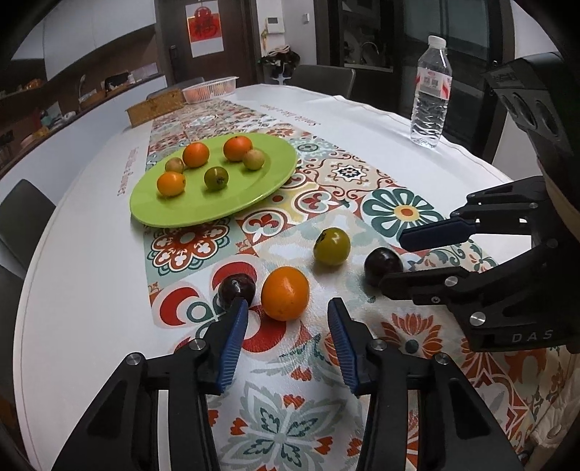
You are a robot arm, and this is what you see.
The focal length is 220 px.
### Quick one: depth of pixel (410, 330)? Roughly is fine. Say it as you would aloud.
five inches

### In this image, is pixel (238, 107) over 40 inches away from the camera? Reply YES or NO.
NO

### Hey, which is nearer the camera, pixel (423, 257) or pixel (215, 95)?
pixel (423, 257)

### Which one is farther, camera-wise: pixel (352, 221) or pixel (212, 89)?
pixel (212, 89)

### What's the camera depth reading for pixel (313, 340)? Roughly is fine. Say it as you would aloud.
five inches

